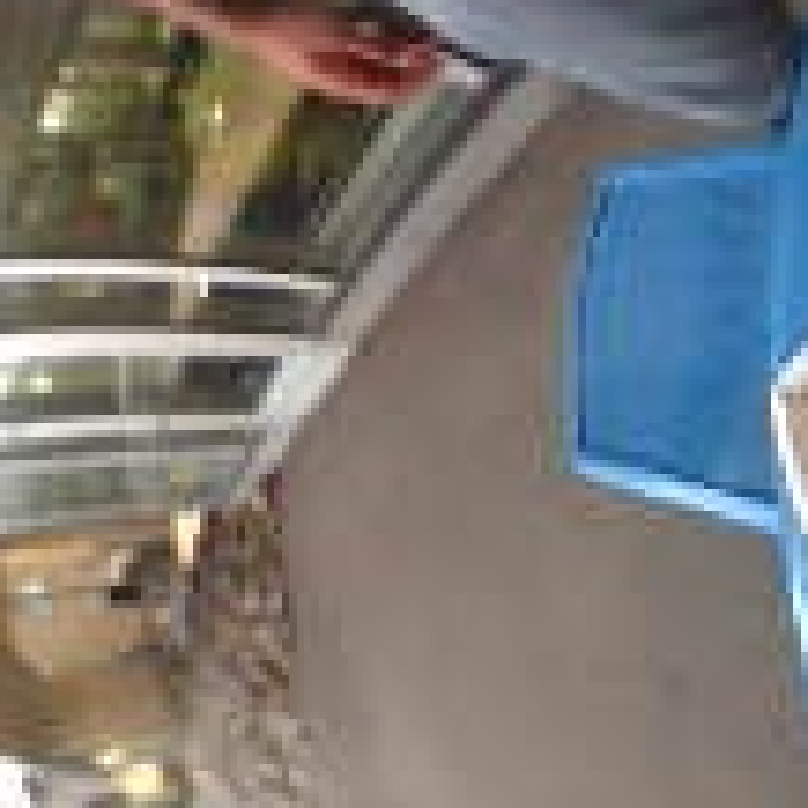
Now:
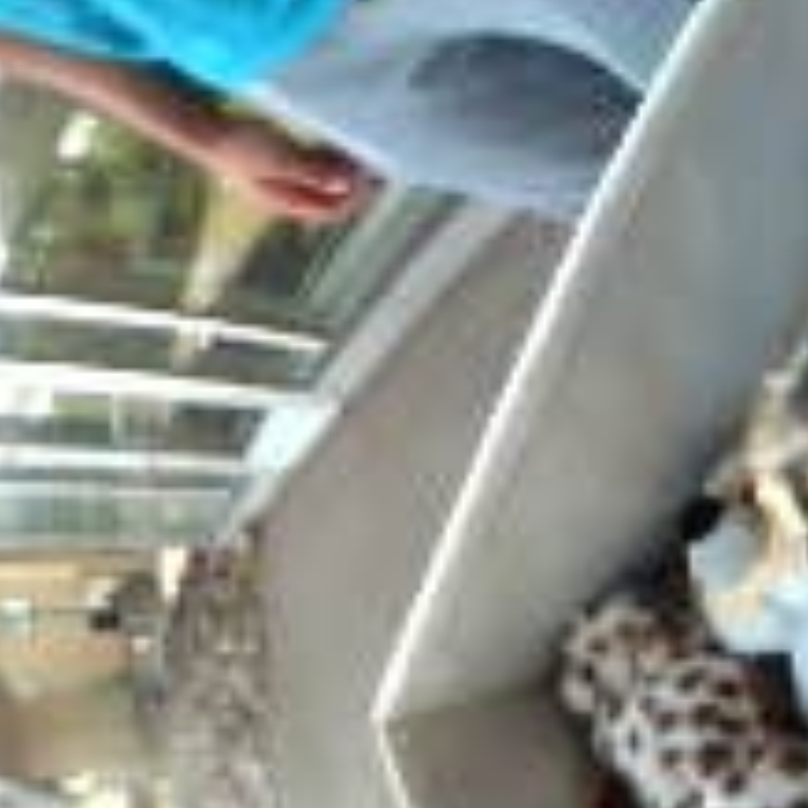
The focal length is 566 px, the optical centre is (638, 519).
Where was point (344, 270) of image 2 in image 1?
[354, 204]
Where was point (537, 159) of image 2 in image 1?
[641, 28]
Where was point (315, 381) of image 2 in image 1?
[325, 324]
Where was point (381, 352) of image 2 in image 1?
[392, 288]
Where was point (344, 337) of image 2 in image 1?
[354, 275]
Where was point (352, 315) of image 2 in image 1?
[361, 251]
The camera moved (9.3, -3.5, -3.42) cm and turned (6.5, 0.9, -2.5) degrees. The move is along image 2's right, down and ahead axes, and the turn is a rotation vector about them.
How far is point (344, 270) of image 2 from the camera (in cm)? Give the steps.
Match in image 1: (354, 204)
Lens distortion: too large to triangulate
Depth ≈ 198.7 cm
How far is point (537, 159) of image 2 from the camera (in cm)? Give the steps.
Match in image 1: (641, 28)
Lens distortion: too large to triangulate
Depth ≈ 43.2 cm
